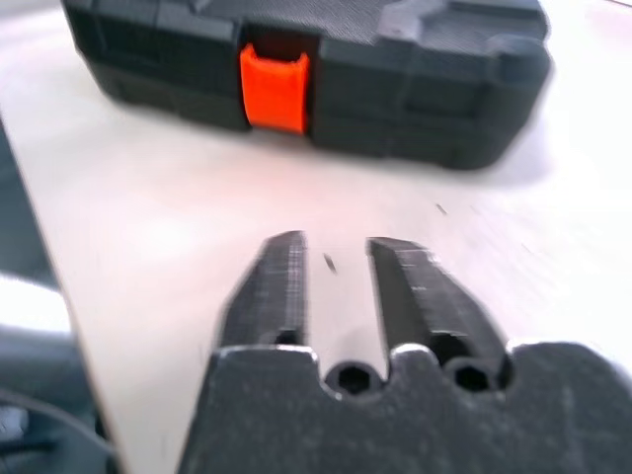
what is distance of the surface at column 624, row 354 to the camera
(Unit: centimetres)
14.2 cm.

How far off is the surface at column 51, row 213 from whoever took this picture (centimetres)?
18.5 cm.

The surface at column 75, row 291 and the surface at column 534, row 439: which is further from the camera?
The surface at column 75, row 291.

